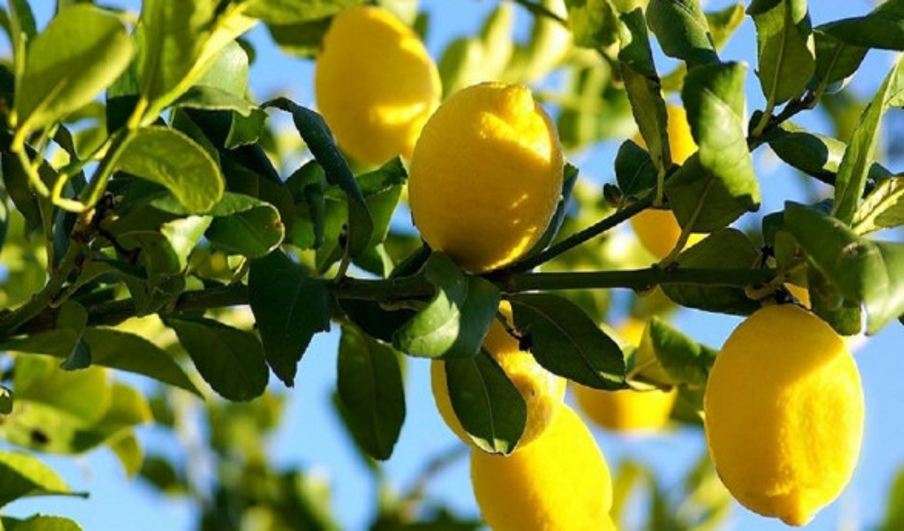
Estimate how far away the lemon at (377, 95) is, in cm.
167.9
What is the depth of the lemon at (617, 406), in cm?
180.5
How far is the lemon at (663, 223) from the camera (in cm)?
146.3
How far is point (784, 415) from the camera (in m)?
1.272
